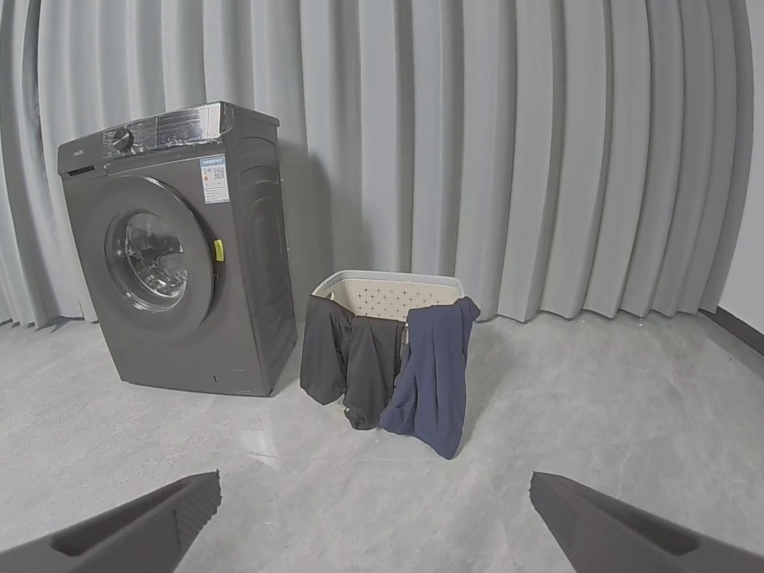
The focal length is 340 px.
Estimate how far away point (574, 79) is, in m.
1.026
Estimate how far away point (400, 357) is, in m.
0.792
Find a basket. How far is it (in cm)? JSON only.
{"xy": [369, 293], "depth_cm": 102.4}
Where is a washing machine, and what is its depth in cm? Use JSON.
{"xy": [172, 197], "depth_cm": 70.6}
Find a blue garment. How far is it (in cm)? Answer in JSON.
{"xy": [429, 399], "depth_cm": 72.8}
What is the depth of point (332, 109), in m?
1.075
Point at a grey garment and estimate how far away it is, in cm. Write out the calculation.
Pixel: (373, 361)
Opposite edges: (346, 371), (396, 376)
Size in pixels = √((396 − 346)² + (376 − 371)²) = 50 px
True size ≈ 12.0 cm
Distance = focal length × true size ÷ size in pixels = 340 × 12.0 ÷ 50 = 81.6 cm
